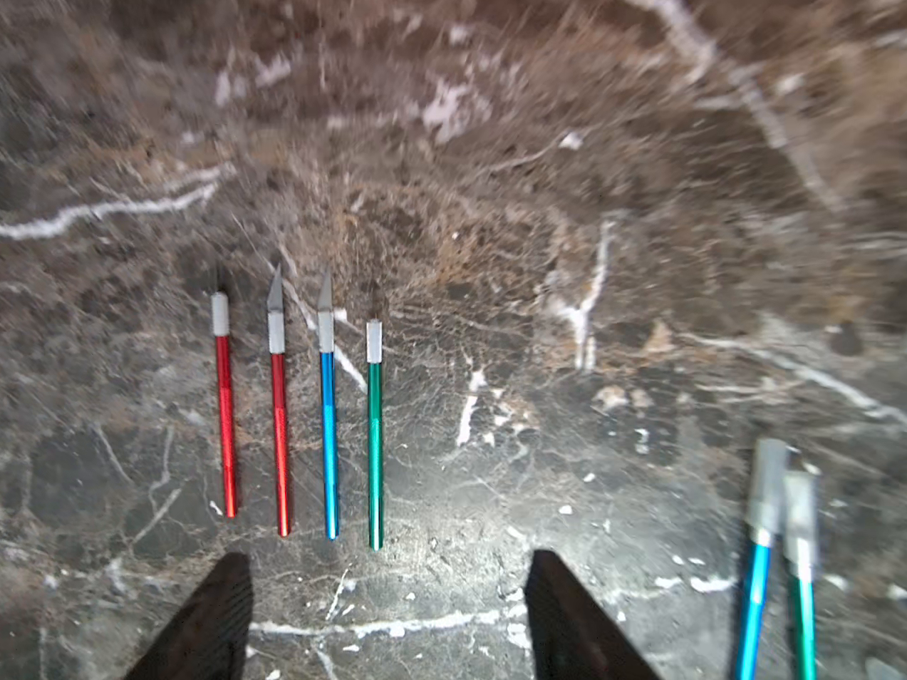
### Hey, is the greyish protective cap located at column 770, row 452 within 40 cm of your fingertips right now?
Yes.

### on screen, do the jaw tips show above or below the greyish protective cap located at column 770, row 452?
Below.

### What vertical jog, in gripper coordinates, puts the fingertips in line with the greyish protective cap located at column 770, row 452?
Down by 7.4 cm.

